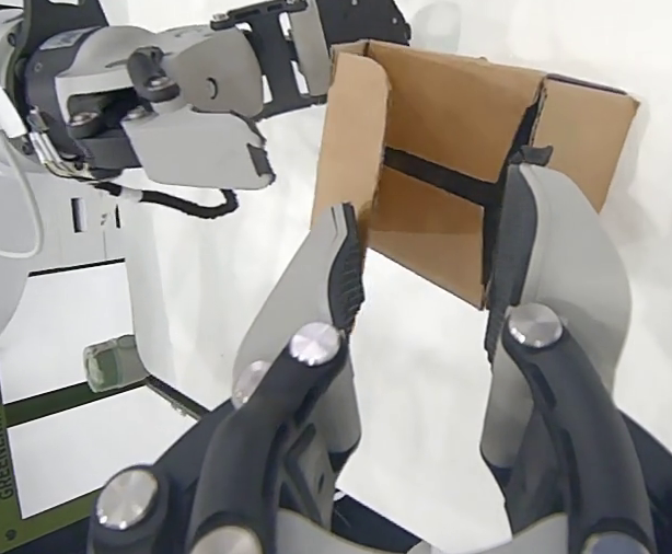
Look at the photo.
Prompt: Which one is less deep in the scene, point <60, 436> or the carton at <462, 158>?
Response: The carton at <462, 158>.

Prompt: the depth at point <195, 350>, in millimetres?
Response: 571 mm.

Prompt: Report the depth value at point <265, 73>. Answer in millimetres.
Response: 238 mm.

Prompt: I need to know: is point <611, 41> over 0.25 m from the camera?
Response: No.

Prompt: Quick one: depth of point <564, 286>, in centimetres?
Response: 8.3 cm.

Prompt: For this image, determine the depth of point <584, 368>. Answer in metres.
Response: 0.073 m.

